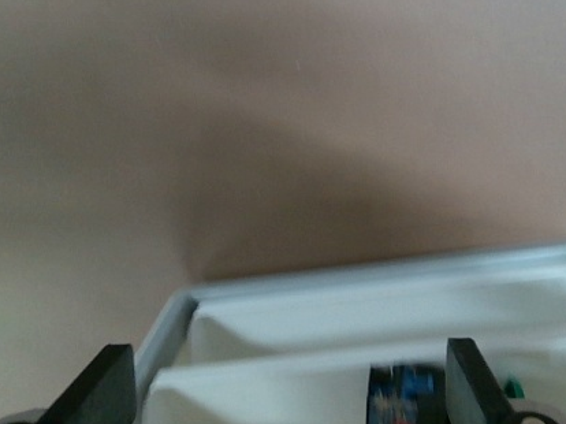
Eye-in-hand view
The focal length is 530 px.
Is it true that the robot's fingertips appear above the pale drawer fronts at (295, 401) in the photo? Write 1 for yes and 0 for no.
1.
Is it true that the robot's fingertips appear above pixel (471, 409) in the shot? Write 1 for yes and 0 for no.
1.
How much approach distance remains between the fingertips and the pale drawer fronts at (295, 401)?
Around 11.2 centimeters to go.
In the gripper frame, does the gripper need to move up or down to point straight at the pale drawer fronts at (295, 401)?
It's down.
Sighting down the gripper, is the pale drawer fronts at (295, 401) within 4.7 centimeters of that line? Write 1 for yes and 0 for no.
0
